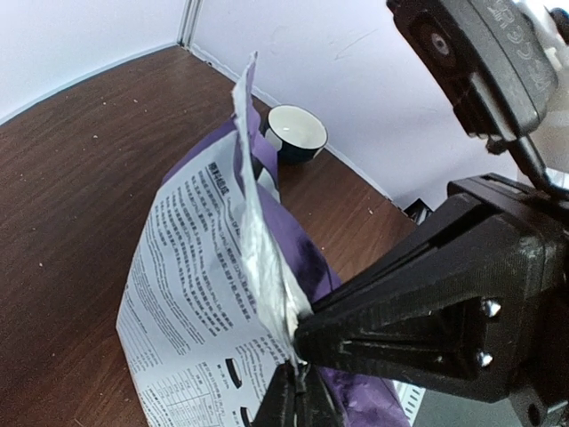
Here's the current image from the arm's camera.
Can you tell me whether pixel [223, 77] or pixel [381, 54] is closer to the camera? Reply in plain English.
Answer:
Pixel [381, 54] sits closer.
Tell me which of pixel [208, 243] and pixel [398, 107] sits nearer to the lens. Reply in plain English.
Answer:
Pixel [208, 243], it seems.
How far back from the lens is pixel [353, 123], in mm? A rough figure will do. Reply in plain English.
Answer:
I'd estimate 599 millimeters.
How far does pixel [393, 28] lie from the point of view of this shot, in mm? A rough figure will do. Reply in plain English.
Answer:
I'd say 440 millimeters.
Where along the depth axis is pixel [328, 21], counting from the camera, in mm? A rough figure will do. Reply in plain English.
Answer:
Its depth is about 487 millimeters.
